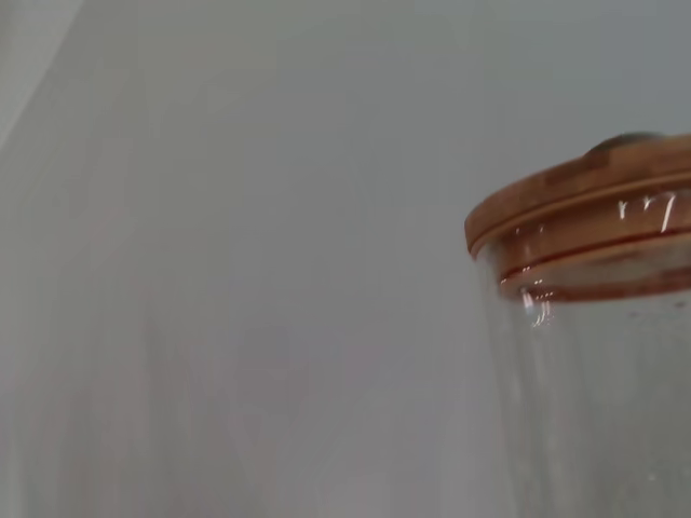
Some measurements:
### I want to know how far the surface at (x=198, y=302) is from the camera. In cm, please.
67.1 centimeters.

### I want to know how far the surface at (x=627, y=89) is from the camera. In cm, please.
33.7 centimeters.

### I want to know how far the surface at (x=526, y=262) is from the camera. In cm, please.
26.6 centimeters.

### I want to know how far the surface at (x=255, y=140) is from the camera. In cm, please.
60.4 centimeters.

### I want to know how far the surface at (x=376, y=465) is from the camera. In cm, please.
50.2 centimeters.

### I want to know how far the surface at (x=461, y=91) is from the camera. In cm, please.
43.9 centimeters.

